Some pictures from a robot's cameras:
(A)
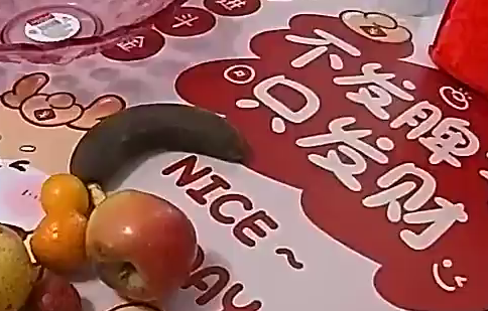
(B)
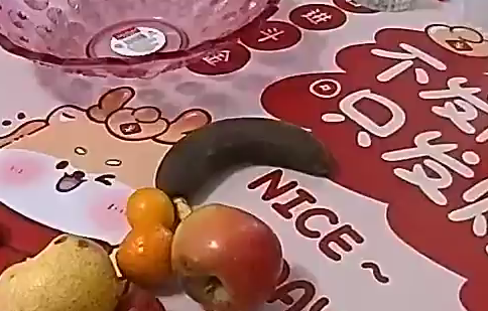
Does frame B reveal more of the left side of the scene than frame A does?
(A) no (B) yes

(B) yes

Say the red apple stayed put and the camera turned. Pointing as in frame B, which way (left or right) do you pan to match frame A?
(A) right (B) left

(A) right

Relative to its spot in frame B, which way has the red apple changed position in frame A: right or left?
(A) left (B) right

(A) left

